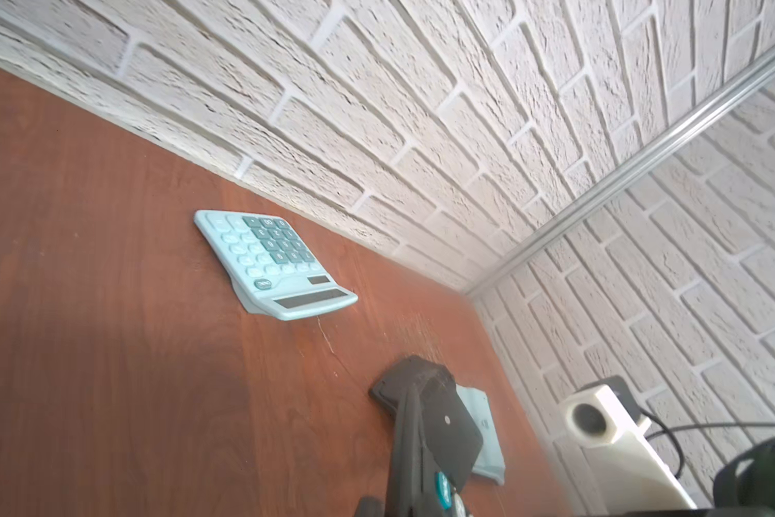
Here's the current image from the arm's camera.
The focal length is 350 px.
What's the camera depth reading for the white calculator? Roughly is fine.
Roughly 35 centimeters from the viewpoint.
the white calculator how wide
Roughly is fine.
I'd say 15 centimeters.
